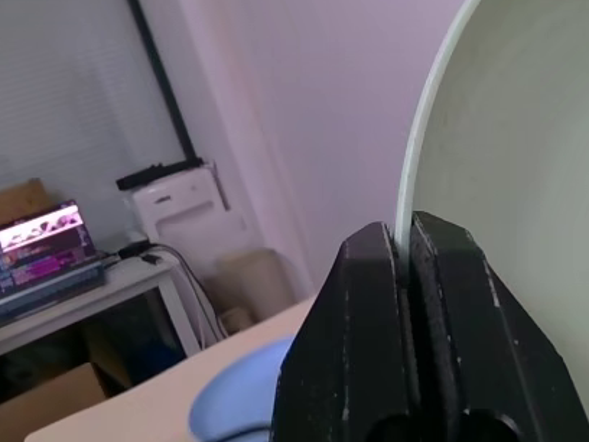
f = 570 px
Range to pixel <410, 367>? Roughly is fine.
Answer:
6 cm
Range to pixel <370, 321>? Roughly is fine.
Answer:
7 cm
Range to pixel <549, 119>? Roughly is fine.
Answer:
12 cm
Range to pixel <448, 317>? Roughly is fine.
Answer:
7 cm
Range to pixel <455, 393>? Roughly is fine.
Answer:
6 cm
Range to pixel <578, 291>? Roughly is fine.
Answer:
12 cm
